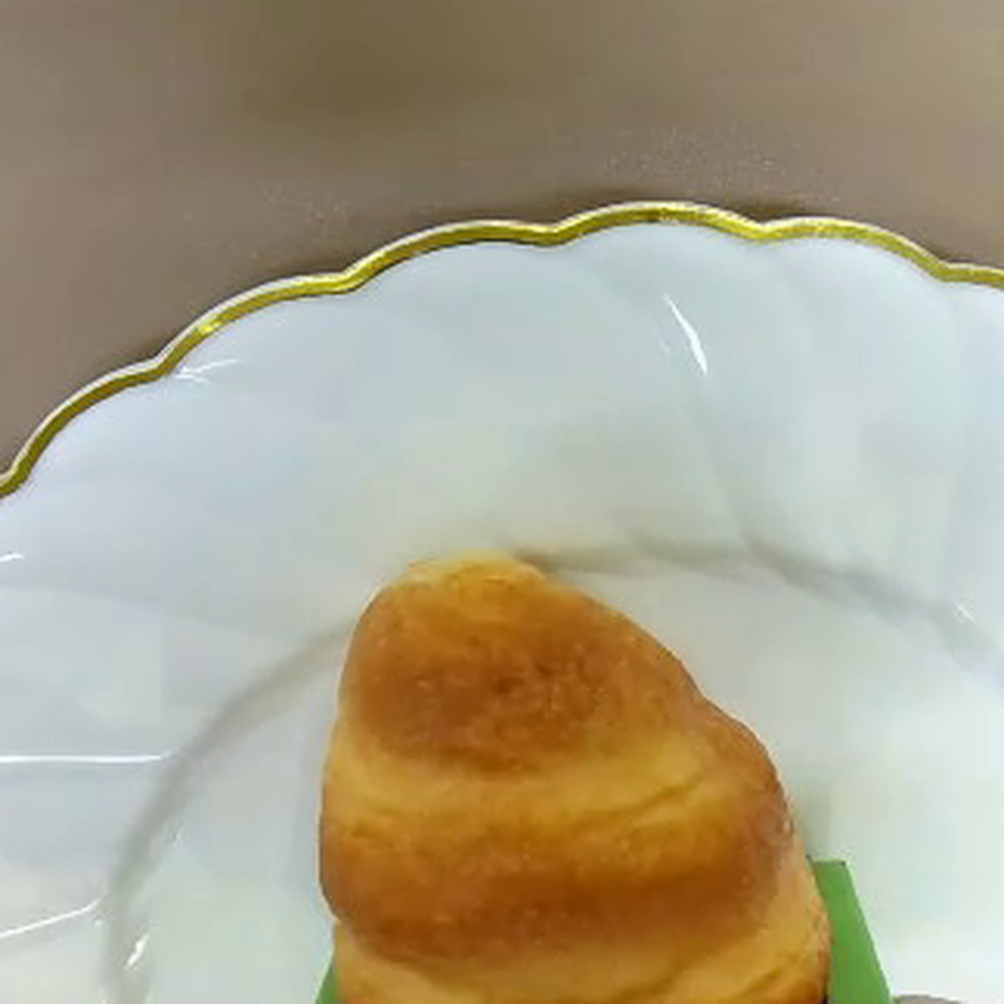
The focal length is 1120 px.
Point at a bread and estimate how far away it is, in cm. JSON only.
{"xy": [574, 893], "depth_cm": 10.0}
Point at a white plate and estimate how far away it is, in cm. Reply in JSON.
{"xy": [918, 515], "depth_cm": 11.6}
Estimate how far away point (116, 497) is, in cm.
10.8
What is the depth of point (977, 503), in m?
0.12
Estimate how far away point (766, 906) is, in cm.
10.9
